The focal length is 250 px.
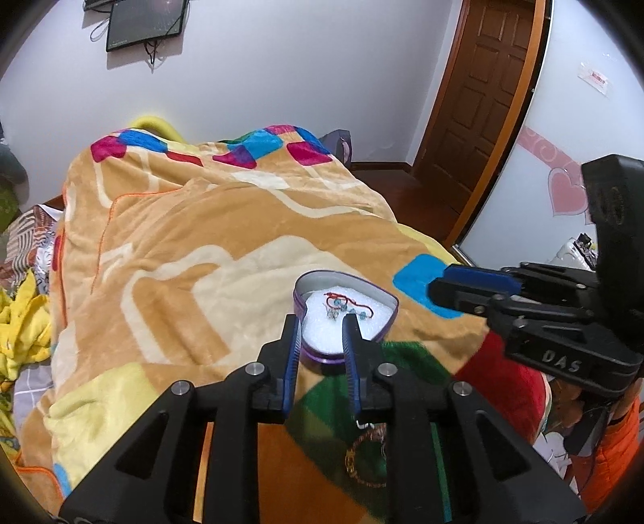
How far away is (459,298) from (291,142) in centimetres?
68.4

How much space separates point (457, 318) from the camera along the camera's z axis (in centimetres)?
25.3

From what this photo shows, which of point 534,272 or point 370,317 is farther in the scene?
point 370,317

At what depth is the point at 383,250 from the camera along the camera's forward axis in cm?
32.4

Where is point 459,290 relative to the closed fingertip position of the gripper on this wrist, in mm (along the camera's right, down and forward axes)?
(83, -17, 3)

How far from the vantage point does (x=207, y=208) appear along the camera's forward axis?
11.56 inches

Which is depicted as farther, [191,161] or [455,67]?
[455,67]

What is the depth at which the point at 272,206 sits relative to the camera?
33.3cm

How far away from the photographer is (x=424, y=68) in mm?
1416

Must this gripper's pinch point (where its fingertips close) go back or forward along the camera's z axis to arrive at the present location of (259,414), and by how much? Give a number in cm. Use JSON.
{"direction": "back", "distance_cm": 6.7}

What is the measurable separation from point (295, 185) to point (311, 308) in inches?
16.89

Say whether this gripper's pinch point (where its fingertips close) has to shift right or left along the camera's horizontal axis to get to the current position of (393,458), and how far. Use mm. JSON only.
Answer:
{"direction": "right", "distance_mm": 18}

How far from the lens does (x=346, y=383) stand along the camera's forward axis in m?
0.193

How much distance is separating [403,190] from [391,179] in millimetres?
168

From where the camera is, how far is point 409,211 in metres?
1.664

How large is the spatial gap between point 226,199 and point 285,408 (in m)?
0.302

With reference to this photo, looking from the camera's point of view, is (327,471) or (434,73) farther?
(434,73)

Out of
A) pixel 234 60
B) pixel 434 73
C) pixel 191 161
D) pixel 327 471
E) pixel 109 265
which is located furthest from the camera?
pixel 434 73

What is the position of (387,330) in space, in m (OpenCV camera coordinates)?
(0.057, 0.062, 0.207)

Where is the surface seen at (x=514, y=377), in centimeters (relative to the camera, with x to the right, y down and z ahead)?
(21.7, 13.2, 19.4)

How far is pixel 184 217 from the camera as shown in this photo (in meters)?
0.280

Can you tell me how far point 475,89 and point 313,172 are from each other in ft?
5.496

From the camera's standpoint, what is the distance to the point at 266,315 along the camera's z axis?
0.772 ft

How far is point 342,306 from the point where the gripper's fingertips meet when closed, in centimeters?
10.6

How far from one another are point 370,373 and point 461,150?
6.686 ft

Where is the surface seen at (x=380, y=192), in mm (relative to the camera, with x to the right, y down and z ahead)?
(431, -499, 1760)

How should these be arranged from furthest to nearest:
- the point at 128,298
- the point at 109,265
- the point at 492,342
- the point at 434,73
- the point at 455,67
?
the point at 434,73
the point at 455,67
the point at 109,265
the point at 492,342
the point at 128,298
